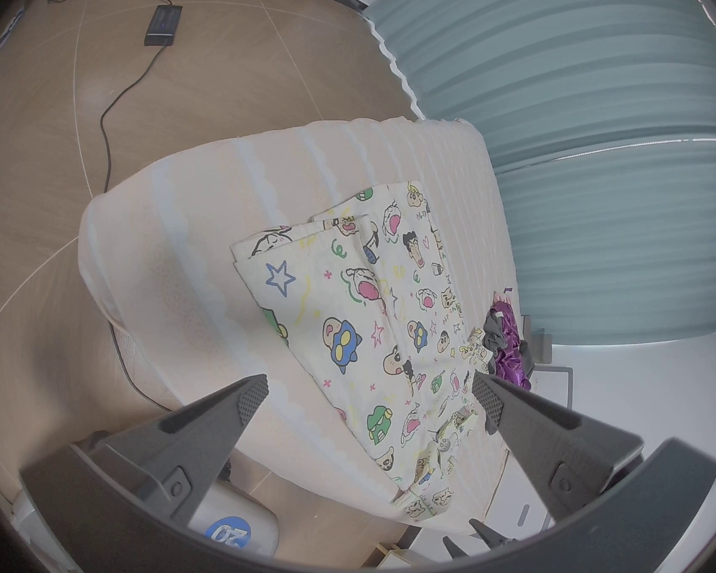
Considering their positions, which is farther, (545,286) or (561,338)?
(561,338)

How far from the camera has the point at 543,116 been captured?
83.1 cm

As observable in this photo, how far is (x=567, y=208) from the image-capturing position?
3.422 ft

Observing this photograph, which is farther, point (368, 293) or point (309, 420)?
point (368, 293)

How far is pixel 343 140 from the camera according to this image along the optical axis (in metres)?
0.240

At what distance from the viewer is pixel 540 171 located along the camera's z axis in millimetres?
1030

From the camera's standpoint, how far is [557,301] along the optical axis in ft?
4.750

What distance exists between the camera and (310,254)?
18.2 centimetres

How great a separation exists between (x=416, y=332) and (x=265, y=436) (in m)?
0.238

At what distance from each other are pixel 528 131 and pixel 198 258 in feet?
5.679

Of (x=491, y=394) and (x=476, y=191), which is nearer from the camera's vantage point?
(x=491, y=394)

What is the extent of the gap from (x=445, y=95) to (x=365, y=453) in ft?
6.108

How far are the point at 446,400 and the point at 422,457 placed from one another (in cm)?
11.5

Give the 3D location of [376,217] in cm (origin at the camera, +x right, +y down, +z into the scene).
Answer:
(2.2, -8.5, 26.4)

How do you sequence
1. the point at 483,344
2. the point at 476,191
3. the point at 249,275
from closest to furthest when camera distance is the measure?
the point at 249,275
the point at 483,344
the point at 476,191

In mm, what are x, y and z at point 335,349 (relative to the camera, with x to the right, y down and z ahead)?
(-21, 57, 197)

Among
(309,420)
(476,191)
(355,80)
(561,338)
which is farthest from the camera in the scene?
(561,338)

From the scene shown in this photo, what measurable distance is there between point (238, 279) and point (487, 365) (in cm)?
66.0

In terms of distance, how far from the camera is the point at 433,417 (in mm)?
329

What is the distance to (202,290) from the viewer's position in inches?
5.18

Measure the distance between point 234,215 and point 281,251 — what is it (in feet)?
0.151

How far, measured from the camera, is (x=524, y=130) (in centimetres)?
95.9

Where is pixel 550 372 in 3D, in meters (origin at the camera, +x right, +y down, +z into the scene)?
(1.711, 0.805, 1.485)
